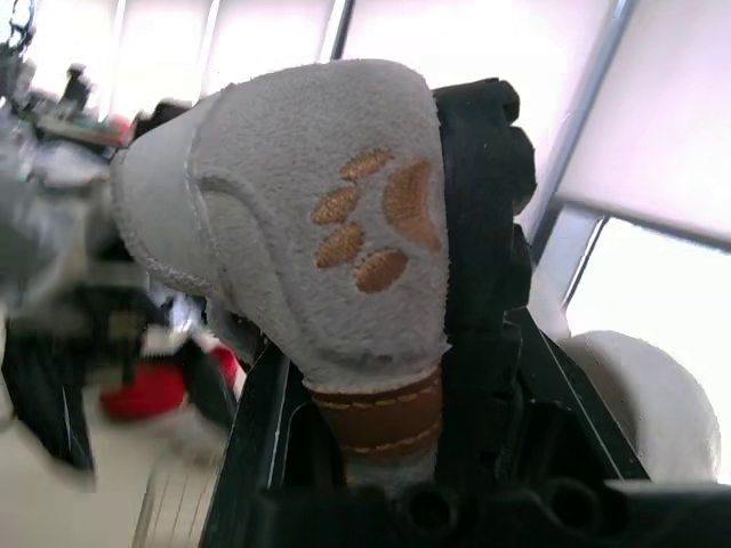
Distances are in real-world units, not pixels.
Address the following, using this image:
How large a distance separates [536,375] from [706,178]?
1028 millimetres

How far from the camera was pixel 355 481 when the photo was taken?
0.06 metres

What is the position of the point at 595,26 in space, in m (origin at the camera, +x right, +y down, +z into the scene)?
(0.523, -0.558, 1.001)

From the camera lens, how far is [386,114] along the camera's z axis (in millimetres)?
60

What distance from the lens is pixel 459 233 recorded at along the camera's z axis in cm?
6.2

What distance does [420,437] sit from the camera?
0.06 meters

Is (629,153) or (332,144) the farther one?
(629,153)

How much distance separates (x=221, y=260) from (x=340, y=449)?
0.111 ft

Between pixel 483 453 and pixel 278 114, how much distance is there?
0.06 metres

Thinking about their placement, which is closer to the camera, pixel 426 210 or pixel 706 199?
pixel 426 210

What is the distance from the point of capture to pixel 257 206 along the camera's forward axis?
0.06 metres

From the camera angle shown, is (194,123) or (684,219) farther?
(684,219)

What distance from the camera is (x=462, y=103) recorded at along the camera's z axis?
6.4 cm

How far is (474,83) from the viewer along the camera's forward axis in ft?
0.21

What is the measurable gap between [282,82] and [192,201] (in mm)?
23

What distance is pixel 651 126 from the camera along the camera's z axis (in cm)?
92.0

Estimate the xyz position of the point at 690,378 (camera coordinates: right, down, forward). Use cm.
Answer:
(14.1, 4.5, 19.1)

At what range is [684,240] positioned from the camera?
88.6cm

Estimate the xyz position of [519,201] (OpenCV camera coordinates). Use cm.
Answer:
(2.2, -1.0, 6.4)
